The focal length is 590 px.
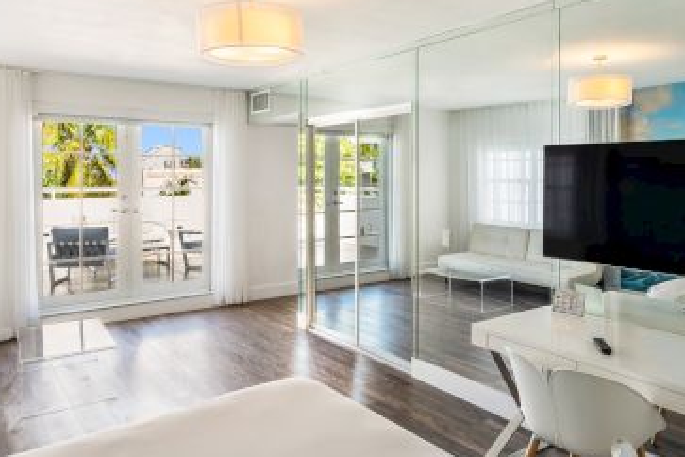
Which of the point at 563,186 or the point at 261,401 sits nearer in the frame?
the point at 261,401

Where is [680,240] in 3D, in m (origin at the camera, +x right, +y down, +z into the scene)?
(1.46, 0.05, 2.41)

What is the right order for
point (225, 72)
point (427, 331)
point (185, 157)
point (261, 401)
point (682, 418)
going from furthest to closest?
1. point (185, 157)
2. point (225, 72)
3. point (427, 331)
4. point (682, 418)
5. point (261, 401)

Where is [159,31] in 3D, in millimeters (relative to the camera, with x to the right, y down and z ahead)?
(-1203, -1302, 4120)

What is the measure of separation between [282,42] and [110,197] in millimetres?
4052

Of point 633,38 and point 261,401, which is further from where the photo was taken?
point 633,38

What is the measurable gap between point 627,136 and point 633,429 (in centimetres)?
135

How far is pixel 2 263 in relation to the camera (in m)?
5.45

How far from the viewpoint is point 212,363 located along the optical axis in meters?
4.67

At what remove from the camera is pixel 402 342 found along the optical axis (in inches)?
180

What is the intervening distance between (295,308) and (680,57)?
4.75m

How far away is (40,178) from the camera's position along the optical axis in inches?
229

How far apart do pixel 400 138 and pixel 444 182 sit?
64cm

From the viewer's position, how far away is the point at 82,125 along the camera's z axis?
240 inches

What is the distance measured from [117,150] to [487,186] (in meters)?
4.16

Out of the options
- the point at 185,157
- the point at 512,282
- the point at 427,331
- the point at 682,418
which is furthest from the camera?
the point at 185,157

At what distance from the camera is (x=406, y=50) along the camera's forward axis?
428 cm

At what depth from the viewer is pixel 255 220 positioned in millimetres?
6914

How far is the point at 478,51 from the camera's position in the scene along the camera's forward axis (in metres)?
3.67

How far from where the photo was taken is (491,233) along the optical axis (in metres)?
3.59

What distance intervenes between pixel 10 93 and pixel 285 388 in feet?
14.5

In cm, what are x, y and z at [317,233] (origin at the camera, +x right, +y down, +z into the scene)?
(-24, 6, 607)

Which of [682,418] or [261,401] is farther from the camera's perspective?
[682,418]
